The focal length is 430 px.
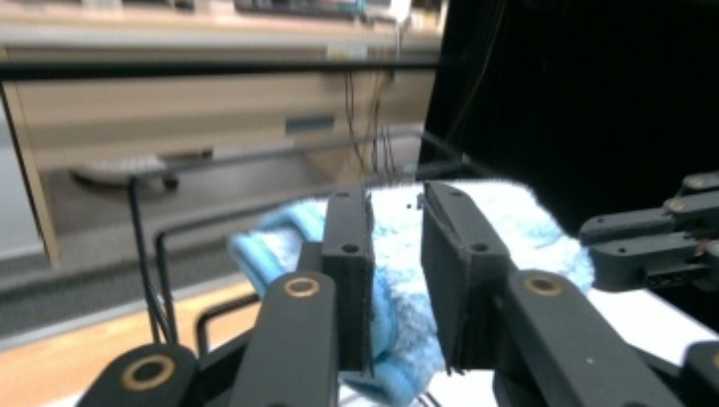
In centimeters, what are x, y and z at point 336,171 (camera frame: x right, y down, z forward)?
(-10.7, -14.7, 199.1)

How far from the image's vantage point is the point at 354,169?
6.127ft

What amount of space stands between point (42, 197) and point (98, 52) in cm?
46.2

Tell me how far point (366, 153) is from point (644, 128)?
990 mm

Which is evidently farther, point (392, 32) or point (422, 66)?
point (392, 32)

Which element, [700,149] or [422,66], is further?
[422,66]

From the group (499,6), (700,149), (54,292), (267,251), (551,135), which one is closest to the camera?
(267,251)

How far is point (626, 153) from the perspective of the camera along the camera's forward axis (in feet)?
4.24

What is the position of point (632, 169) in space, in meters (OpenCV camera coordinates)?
(0.808, -0.100, 1.285)

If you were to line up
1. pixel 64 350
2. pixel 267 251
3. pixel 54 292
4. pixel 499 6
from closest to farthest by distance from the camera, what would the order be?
1. pixel 267 251
2. pixel 64 350
3. pixel 54 292
4. pixel 499 6

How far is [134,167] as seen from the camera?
1.69 m

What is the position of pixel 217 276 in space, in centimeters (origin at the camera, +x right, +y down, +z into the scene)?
(-46.6, 24.1, 140.6)

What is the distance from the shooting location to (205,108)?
1.39m

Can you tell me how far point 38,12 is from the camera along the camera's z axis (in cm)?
103.4

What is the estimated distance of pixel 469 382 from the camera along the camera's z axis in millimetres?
459

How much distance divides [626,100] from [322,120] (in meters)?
1.02

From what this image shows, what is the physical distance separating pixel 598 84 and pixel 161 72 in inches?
49.20

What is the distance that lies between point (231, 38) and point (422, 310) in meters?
1.32

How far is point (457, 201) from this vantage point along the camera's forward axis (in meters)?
0.10

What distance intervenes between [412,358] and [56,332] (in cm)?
132.1

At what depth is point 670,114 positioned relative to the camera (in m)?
1.18

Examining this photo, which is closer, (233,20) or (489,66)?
(233,20)

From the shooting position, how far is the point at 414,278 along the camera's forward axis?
6.21 inches
